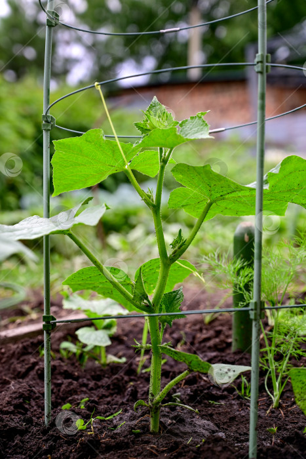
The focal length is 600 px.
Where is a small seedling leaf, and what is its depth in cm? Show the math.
Location: (87, 160)
Opposite edges: (53, 172), (138, 147)
Apparent span = sqrt((138 - 53)**2 + (172 - 147)**2) = 89 px
True span ~ 10.3 cm
Distance = focal length * true span / apparent span = 600 * 10.3 / 89 = 69.4 cm
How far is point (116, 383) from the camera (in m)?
0.882
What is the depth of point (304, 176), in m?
0.656
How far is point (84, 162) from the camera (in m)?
0.696
